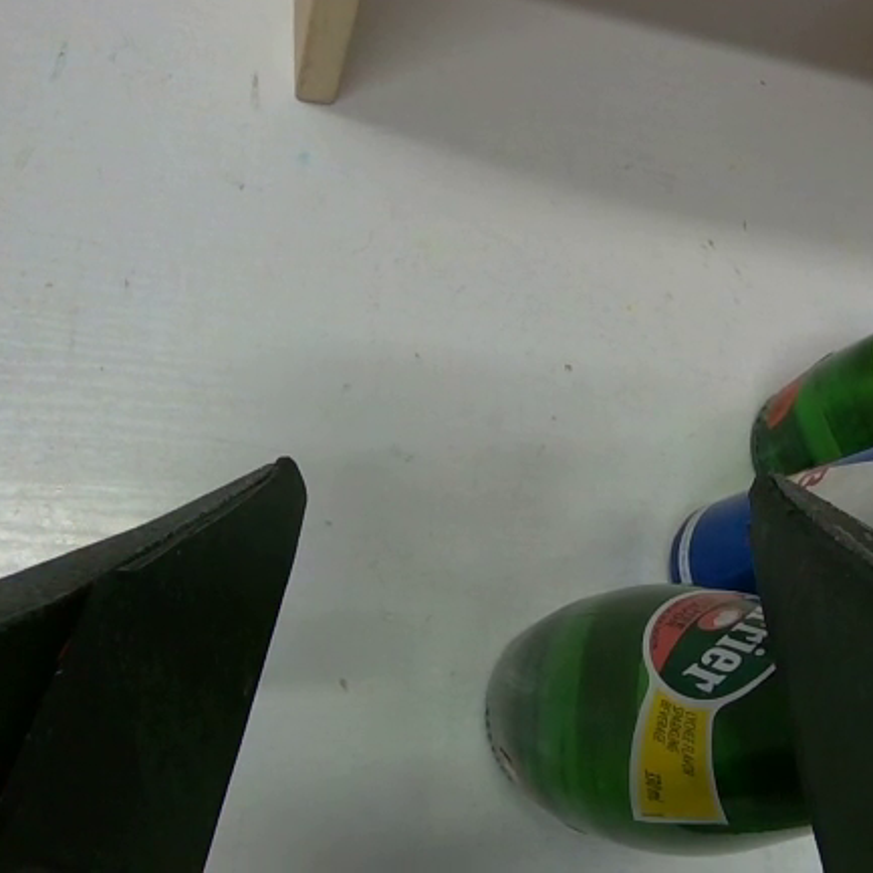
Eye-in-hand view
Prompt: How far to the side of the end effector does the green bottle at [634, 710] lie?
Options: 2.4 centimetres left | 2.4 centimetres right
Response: 2.4 centimetres right

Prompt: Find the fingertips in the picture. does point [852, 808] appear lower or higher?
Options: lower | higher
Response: lower

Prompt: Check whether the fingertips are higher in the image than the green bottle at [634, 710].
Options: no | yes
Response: yes

